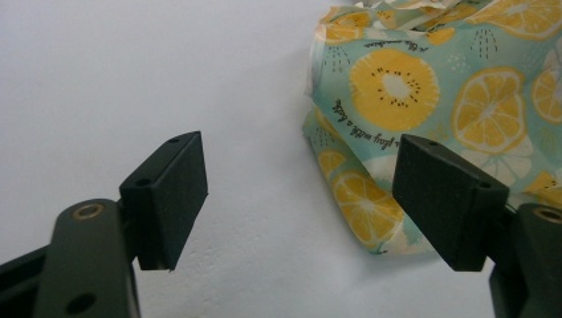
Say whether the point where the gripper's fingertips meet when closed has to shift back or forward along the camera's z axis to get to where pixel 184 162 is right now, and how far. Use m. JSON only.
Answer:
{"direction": "back", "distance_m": 0.022}

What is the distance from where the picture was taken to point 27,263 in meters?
0.06

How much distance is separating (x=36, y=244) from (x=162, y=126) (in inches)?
3.90

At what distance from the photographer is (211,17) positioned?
289 millimetres

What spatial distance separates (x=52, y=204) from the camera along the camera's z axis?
167 mm

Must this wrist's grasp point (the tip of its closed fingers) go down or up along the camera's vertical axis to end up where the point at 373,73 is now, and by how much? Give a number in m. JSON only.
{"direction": "up", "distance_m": 0.056}

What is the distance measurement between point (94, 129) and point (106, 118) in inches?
0.44

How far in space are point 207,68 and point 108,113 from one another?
0.09m

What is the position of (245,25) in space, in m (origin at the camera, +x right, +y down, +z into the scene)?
(-0.035, -0.133, 0.286)

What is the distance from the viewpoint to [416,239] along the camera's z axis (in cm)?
15.4

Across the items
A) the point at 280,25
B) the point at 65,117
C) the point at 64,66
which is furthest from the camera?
the point at 280,25

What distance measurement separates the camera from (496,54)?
0.16m

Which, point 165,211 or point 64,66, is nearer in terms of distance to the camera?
point 165,211

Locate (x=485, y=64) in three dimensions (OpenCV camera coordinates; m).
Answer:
(0.116, -0.054, 0.162)

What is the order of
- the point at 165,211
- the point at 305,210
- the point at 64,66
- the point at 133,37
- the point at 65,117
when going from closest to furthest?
1. the point at 165,211
2. the point at 305,210
3. the point at 65,117
4. the point at 64,66
5. the point at 133,37

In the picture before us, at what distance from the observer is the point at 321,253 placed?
0.551 feet

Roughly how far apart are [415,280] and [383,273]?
1.9 cm

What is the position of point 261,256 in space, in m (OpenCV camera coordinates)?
(-0.011, 0.055, 0.163)

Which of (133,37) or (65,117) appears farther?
(133,37)

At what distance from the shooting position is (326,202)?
0.614 ft

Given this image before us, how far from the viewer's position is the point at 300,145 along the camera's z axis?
0.21 meters

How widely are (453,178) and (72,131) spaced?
0.742 feet

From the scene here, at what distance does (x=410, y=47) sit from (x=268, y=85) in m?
0.12

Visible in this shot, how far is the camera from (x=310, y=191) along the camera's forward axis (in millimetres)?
190

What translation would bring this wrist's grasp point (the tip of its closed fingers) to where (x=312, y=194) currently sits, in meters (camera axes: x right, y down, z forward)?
(0.011, 0.015, 0.076)

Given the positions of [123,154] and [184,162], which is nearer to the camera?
[184,162]

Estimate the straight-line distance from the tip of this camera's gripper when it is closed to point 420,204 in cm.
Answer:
4.2
